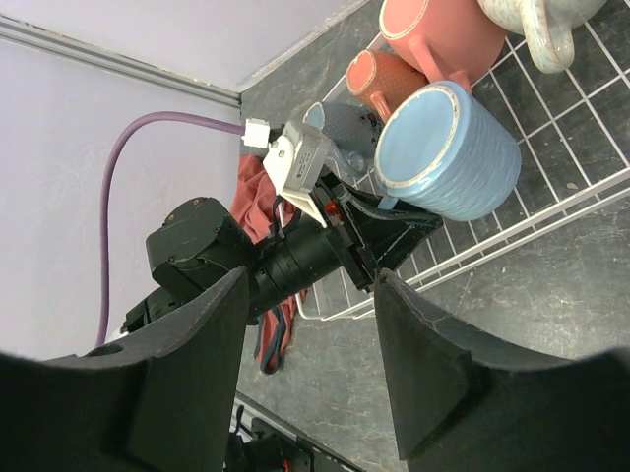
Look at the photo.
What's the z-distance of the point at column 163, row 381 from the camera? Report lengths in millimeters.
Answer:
About 67 millimeters
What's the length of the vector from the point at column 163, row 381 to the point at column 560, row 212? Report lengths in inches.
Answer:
About 15.4 inches
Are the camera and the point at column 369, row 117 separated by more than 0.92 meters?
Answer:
No
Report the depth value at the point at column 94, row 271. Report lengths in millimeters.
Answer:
About 800 millimeters
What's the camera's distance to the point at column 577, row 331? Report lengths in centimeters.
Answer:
About 34.0 centimeters
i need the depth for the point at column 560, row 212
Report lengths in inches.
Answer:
About 14.1 inches
